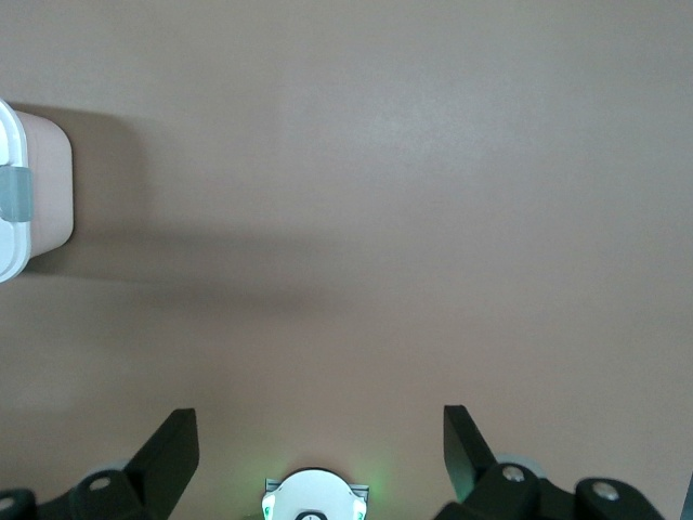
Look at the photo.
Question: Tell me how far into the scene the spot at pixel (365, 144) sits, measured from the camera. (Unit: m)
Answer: Somewhere near 0.628 metres.

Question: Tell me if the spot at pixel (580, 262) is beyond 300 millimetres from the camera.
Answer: Yes

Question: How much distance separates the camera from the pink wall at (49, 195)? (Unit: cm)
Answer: The depth is 55.8 centimetres.

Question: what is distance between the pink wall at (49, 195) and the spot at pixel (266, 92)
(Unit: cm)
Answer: About 32.9 centimetres.

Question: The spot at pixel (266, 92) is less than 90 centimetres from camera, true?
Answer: Yes

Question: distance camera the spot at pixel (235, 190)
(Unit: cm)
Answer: It's about 64.2 centimetres away.

